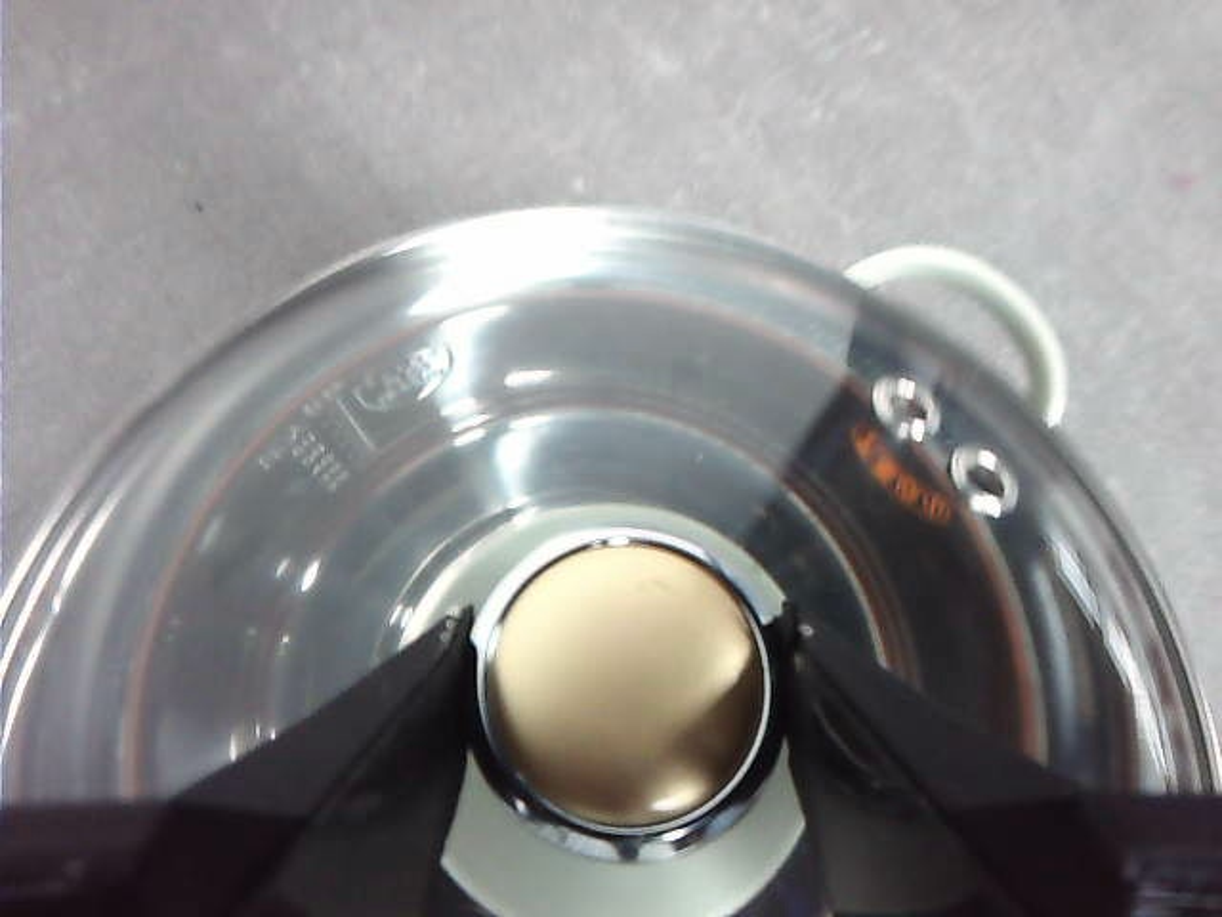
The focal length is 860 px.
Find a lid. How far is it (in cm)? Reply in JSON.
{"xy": [510, 392], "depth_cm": 21.5}
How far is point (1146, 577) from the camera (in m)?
0.193
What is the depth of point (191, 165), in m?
0.367
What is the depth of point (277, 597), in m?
0.213
